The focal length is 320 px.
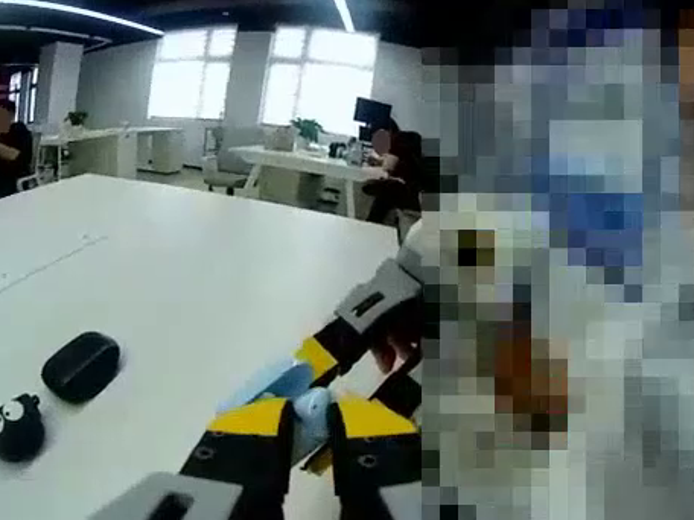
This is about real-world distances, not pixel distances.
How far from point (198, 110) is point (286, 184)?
272.2 cm

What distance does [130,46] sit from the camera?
3897 mm

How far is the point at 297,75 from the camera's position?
4254 millimetres

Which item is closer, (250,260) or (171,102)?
(250,260)

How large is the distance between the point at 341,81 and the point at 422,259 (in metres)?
4.88

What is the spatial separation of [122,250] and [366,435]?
56.7 centimetres

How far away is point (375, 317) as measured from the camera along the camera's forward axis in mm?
180

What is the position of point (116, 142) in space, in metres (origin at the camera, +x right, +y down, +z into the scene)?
(-2.831, -1.470, 3.029)

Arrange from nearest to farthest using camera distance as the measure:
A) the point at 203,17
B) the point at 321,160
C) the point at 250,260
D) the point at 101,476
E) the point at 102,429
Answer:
the point at 101,476
the point at 102,429
the point at 250,260
the point at 321,160
the point at 203,17

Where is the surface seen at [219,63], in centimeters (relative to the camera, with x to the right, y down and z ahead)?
(-198.0, -320.6, 418.2)

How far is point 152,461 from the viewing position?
7.09 inches

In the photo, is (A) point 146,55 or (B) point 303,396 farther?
(A) point 146,55

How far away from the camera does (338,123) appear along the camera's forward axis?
4510 mm

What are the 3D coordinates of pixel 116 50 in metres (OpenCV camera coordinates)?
(-4.239, -3.990, 3.897)

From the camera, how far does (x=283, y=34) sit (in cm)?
400.8

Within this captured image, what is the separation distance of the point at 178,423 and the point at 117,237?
0.46 meters

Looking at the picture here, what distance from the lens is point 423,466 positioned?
66mm

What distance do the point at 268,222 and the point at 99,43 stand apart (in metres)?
6.71

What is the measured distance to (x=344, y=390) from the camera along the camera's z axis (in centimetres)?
31.2

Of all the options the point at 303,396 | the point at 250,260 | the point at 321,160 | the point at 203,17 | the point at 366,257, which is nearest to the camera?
the point at 303,396

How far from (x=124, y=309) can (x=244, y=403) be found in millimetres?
331

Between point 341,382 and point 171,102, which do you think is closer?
point 341,382

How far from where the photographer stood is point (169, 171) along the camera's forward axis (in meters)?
4.42
